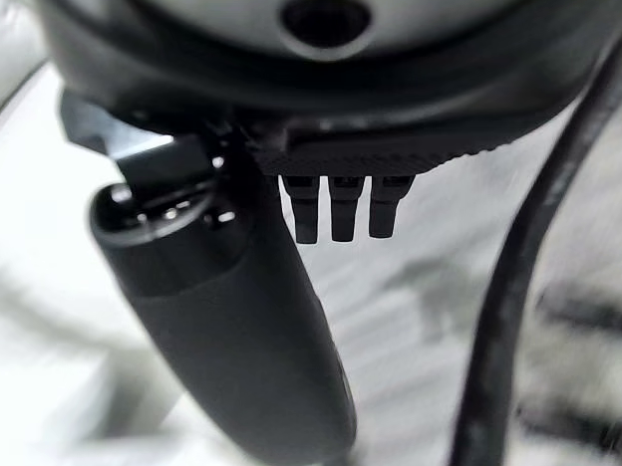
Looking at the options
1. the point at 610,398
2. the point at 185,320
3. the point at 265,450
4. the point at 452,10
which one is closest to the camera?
the point at 452,10

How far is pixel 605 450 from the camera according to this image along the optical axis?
0.170m

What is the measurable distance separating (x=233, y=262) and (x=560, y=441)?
0.775 feet

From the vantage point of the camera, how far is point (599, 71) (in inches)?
3.96

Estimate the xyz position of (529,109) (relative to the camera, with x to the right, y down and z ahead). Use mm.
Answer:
(41, -23, 56)

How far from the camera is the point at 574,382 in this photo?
0.184 m

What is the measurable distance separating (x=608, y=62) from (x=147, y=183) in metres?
0.144

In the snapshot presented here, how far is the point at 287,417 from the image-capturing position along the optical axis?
9.4 cm

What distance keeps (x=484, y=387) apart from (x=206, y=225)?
0.085 metres

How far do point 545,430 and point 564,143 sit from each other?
0.184 m

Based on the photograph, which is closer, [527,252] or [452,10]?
[452,10]

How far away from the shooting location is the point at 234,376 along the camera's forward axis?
0.274ft

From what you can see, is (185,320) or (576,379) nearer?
(185,320)

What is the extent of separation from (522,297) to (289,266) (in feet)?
0.233

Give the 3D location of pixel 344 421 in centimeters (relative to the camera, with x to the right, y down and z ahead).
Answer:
(1.2, 6.9, 10.7)

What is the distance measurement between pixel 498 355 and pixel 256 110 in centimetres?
9.0

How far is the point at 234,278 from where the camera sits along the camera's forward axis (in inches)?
2.74

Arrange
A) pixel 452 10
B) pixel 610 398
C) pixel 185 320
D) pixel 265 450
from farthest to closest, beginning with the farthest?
pixel 610 398, pixel 265 450, pixel 185 320, pixel 452 10

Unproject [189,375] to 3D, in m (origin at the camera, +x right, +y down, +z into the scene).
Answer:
(-0.034, 0.040, 0.084)

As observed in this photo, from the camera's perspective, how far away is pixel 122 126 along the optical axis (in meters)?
0.059

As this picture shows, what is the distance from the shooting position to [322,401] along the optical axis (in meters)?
0.097

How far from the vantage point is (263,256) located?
73 mm

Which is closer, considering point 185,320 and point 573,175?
point 185,320
